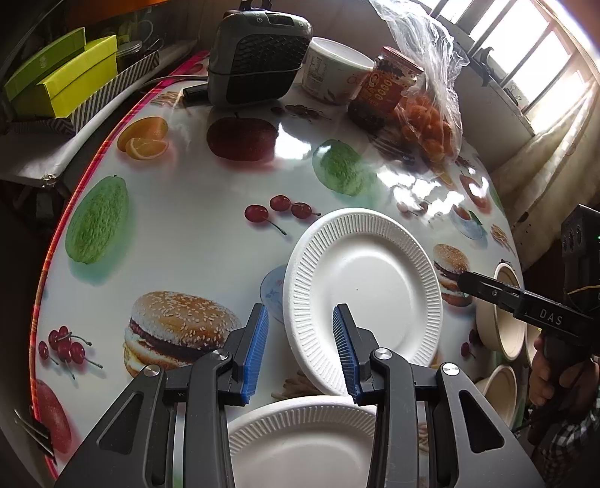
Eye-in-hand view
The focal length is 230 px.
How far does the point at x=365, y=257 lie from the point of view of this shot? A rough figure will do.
204 millimetres

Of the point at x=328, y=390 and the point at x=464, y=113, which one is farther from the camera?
The point at x=464, y=113

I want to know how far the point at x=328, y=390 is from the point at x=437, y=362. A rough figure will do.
140 millimetres

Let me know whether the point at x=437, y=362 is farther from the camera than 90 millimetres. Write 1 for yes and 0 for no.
1

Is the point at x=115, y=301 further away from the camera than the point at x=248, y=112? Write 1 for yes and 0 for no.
0

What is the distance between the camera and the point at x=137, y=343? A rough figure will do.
132 millimetres

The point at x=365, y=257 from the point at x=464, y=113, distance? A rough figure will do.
598 millimetres

